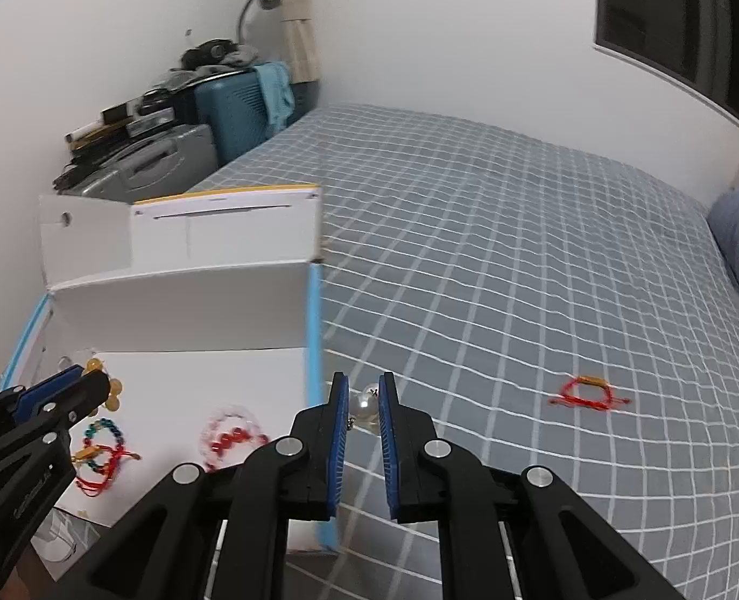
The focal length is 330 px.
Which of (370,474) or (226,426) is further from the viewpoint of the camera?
(226,426)

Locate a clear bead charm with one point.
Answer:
(366, 408)

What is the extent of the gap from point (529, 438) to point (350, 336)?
0.224m

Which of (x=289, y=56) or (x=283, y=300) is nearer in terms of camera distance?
(x=283, y=300)

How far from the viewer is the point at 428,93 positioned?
3.137ft

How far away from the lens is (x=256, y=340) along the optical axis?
34.4cm

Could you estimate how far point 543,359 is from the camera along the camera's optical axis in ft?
1.156

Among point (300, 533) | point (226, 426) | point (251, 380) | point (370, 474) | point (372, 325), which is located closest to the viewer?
point (300, 533)

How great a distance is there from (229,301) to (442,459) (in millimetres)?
279

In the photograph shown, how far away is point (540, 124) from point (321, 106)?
0.807 meters

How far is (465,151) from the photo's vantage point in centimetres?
82.1

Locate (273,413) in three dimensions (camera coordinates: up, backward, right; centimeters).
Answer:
(-11.0, -30.1, -9.4)

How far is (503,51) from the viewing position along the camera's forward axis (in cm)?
76.1

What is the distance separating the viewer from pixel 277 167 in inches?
30.68

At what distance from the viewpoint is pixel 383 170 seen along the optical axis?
30.06 inches

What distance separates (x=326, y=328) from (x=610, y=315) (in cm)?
42.2

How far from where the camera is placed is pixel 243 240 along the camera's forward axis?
1.588ft

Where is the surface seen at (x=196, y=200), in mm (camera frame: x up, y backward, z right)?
(160, -461, -276)
